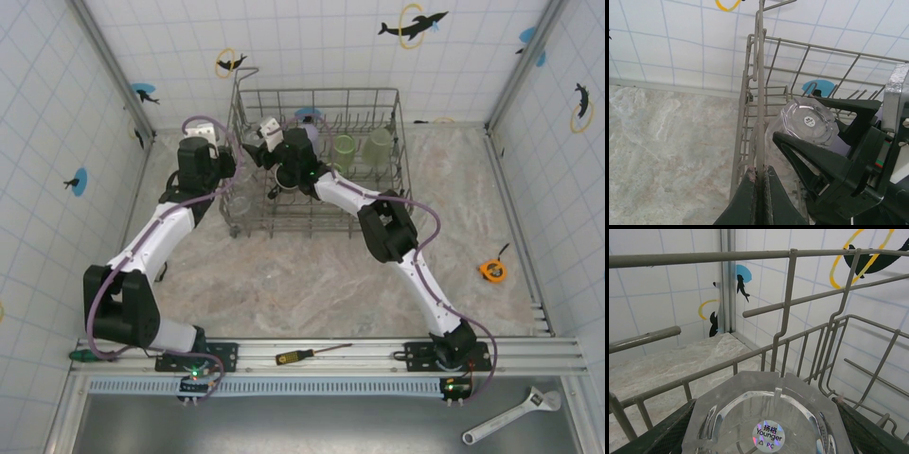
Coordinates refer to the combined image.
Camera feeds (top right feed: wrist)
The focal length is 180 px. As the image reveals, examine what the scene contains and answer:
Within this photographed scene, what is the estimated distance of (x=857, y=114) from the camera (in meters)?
0.195

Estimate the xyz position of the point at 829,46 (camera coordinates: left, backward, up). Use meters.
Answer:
(-0.157, -0.405, 0.149)

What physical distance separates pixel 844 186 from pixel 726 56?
36.6cm

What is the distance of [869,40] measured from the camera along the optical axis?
1.296ft

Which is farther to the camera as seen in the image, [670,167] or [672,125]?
[672,125]

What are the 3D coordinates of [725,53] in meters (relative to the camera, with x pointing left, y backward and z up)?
(0.074, -0.417, 0.136)

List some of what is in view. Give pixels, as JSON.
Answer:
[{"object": "upturned clear faceted glass", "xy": [808, 123]}]

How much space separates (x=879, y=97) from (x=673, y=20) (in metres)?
0.543

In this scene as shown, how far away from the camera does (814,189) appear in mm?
173

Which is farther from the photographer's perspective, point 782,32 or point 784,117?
point 782,32

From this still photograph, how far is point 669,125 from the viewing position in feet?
1.246

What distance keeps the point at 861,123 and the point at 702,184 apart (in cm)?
26.5

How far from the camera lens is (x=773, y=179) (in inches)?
3.02

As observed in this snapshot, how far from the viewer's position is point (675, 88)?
0.466m

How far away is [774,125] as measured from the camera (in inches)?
8.40

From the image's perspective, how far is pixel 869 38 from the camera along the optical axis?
0.392 meters

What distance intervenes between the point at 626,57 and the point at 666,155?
258 mm

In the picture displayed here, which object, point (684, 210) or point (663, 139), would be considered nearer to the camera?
point (684, 210)
